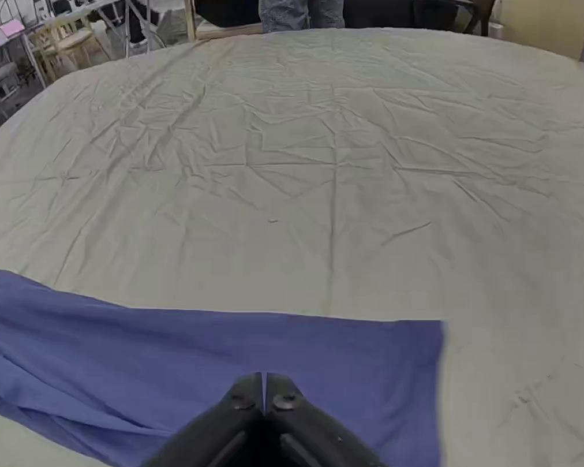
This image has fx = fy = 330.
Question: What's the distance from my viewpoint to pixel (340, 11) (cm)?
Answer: About 108.9 cm

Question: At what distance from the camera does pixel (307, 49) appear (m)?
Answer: About 0.728 m

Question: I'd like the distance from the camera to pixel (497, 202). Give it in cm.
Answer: About 33.5 cm

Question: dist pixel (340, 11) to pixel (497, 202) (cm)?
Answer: About 112.3 cm

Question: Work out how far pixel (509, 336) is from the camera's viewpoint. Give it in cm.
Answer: About 23.4 cm

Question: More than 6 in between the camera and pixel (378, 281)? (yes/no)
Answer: Yes

